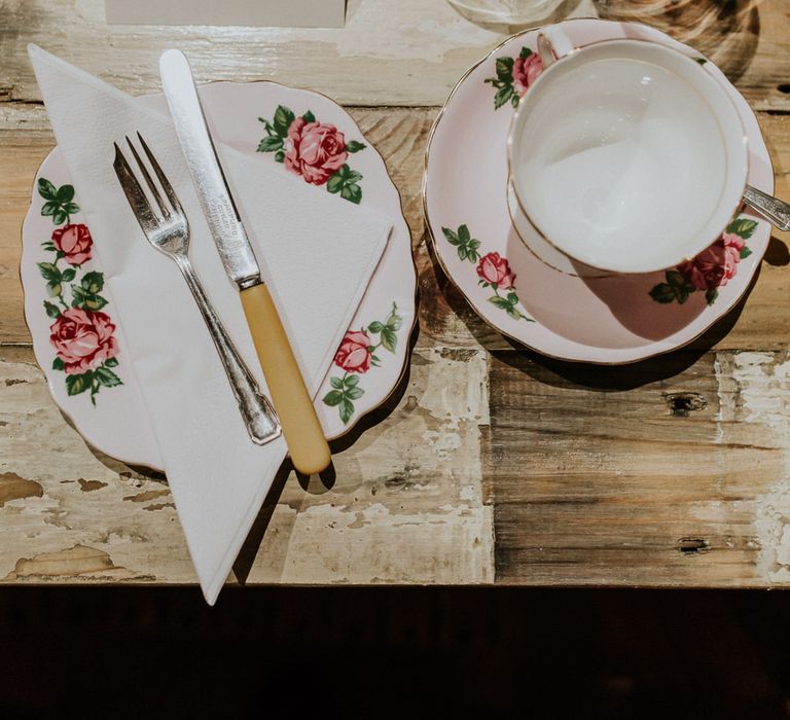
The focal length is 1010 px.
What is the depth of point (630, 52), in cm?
38.1
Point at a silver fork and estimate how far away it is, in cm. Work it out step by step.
Pixel: (175, 247)
Edge pixels: (129, 139), (271, 438)
Span in the image = √((271 − 129)² + (438 − 139)²) = 331 px
True span ≈ 13.6 cm
Depth = focal length × true span / span in the image = 1010 × 13.6 / 331 = 41.5 cm
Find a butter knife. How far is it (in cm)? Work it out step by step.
Pixel: (243, 270)
Edge pixels: (166, 54), (317, 470)
Span in the image = √((317 − 166)² + (470 − 54)²) = 443 px
True span ≈ 18.2 cm
Depth = focal length × true span / span in the image = 1010 × 18.2 / 443 = 41.5 cm
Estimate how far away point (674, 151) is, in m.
0.40
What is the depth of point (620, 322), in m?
0.42
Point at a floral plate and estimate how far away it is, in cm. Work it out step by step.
Pixel: (92, 314)
Edge pixels: (33, 348), (397, 193)
Span in the image = √((397 − 33)² + (348 − 193)²) = 396 px
True span ≈ 16.6 cm
Depth = focal length × true span / span in the image = 1010 × 16.6 / 396 = 42.3 cm
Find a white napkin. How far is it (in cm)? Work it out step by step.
Pixel: (169, 317)
Edge pixels: (119, 91), (214, 601)
Span in the image = √((214 − 119)² + (601 − 91)²) = 519 px
True span ≈ 21.3 cm
Depth = focal length × true span / span in the image = 1010 × 21.3 / 519 = 41.5 cm
